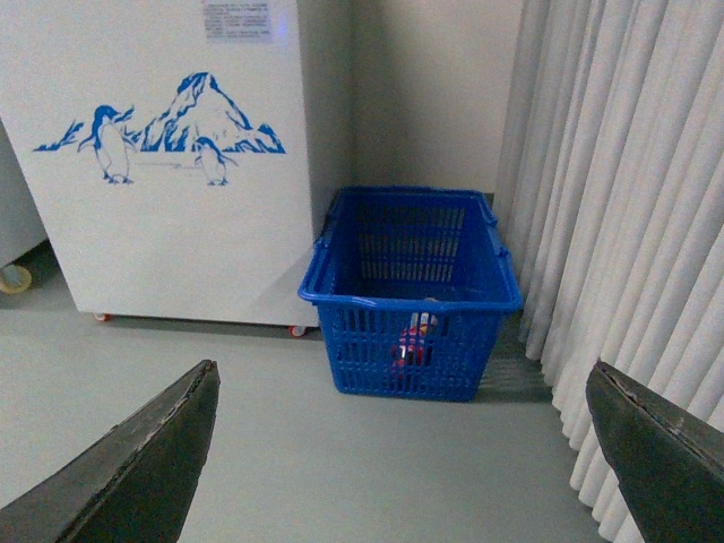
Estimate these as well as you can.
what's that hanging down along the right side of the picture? it's a white pleated curtain.
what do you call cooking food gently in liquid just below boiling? simmering
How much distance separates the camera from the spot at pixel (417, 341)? Roughly 756 mm.
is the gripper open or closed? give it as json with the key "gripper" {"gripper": "open"}
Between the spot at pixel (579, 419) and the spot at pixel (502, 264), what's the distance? roughly 273 mm
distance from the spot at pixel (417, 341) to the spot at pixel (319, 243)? It comes to 243 mm.
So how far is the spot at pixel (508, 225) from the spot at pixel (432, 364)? 406 mm or so.
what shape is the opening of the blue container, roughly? roughly rectangular
